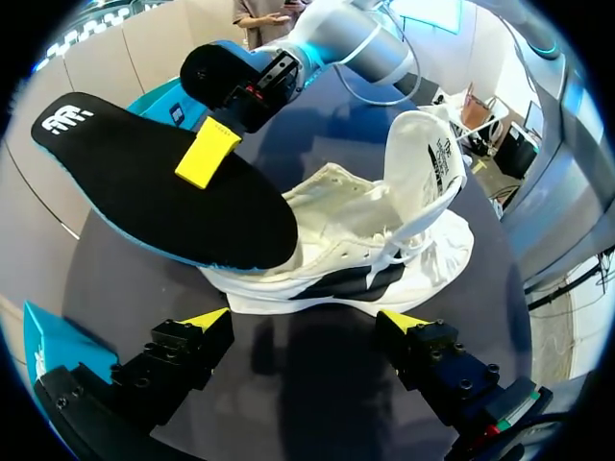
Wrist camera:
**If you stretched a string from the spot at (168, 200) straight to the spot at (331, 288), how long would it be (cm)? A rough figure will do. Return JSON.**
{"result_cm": 12}

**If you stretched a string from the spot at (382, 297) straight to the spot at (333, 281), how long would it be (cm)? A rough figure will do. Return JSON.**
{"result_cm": 6}

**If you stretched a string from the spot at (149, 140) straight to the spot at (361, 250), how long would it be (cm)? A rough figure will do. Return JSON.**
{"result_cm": 15}

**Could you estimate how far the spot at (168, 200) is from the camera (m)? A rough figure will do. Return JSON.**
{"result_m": 0.09}

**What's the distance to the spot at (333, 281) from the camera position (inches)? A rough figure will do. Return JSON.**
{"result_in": 6}

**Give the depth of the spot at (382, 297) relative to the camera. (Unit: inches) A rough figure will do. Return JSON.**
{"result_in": 6}

